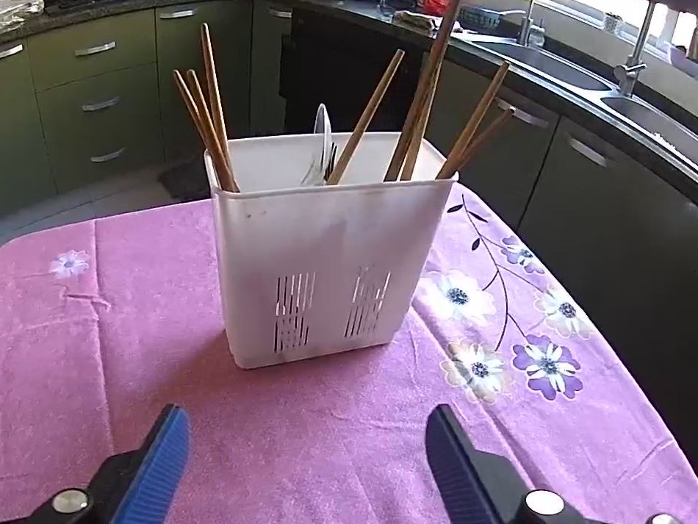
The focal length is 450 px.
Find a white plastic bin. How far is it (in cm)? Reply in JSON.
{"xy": [319, 269], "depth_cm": 27.5}
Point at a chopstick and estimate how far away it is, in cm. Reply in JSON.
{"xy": [402, 163], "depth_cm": 28.3}
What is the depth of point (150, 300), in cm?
37.8
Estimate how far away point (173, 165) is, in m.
1.836
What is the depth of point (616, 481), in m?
0.278
